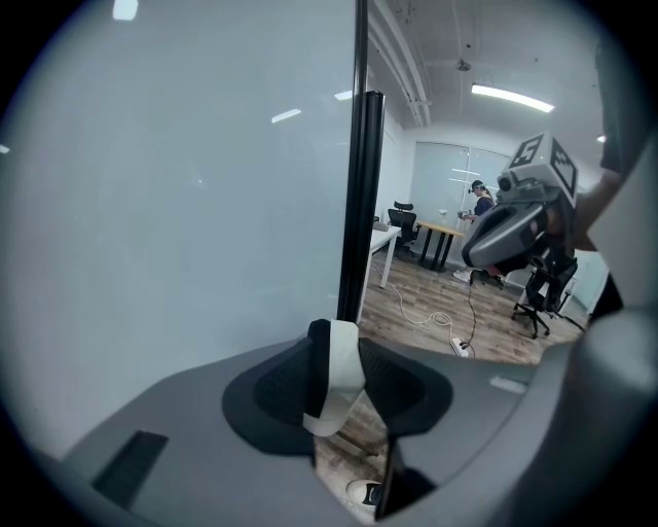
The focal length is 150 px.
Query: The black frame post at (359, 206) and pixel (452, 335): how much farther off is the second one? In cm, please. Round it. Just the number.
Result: 109
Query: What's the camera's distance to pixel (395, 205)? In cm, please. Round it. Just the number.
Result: 265
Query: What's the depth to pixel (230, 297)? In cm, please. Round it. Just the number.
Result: 7
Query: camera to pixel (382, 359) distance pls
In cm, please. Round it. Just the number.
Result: 7
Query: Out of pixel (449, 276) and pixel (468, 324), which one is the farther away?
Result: pixel (449, 276)
